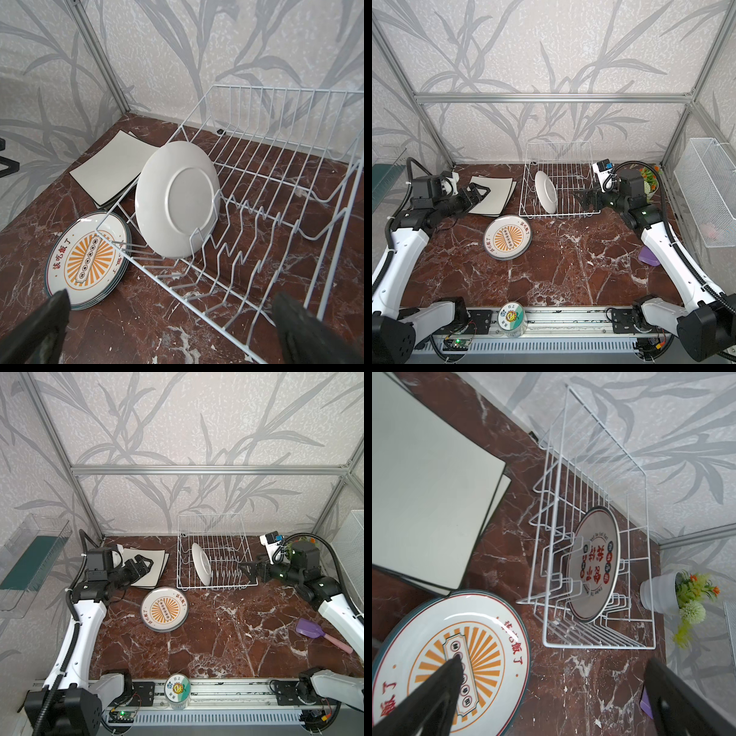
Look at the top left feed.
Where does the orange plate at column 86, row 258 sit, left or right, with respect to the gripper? The answer is left.
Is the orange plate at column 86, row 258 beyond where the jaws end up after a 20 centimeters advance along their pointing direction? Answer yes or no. yes
